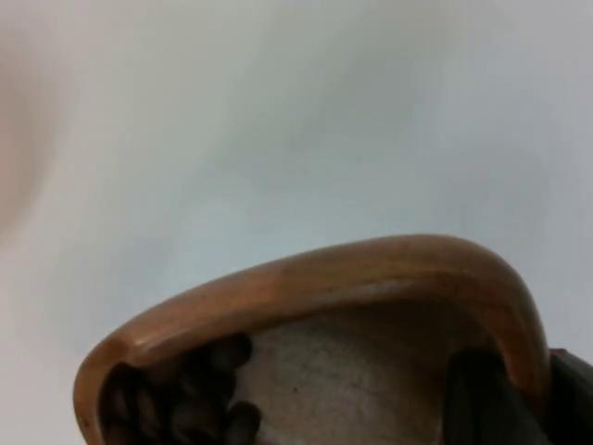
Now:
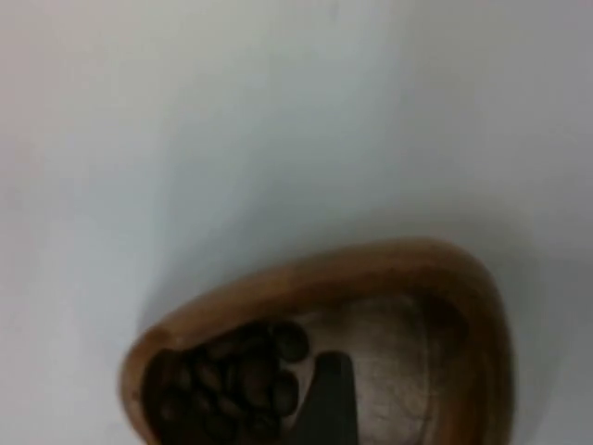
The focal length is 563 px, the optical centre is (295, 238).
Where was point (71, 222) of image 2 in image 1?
[210, 207]
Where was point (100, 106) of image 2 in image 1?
[242, 156]
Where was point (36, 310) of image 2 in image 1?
[177, 247]
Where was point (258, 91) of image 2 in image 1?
[320, 170]
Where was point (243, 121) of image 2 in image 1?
[308, 182]
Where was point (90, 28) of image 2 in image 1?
[249, 120]
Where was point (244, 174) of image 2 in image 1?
[302, 207]
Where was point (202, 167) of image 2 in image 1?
[283, 198]
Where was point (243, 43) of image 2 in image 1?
[319, 147]
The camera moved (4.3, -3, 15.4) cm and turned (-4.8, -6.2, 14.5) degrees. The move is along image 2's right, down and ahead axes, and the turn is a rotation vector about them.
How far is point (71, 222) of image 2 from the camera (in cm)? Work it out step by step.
Match in image 1: (210, 207)
Lens distortion: small
Corrected for the turn = (210, 207) rotated by (4.8, 6.2, -14.5) degrees = (260, 175)
Disparity in x = 260 - 71 = 189 px
Pixels from centre = 260 - 295 = -35 px
Depth = (focal length · move right - pixels from centre · move ahead) / disparity = (563 · 4.3 - (-35) · 15.4) / 189 = (2420.9 - (-539)) / 189 = 2959.9 / 189 = 15.7 cm
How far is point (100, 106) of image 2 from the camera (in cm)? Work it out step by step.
Match in image 1: (242, 156)
Lens distortion: small
Corrected for the turn = (242, 156) rotated by (4.8, 6.2, -14.5) degrees = (277, 117)
Disparity in x = 277 - 100 = 177 px
Pixels from centre = 277 - 295 = -18 px
Depth = (focal length · move right - pixels from centre · move ahead) / disparity = (563 · 4.3 - (-18) · 15.4) / 177 = (2420.9 - (-277.2)) / 177 = 2698.1 / 177 = 15.2 cm
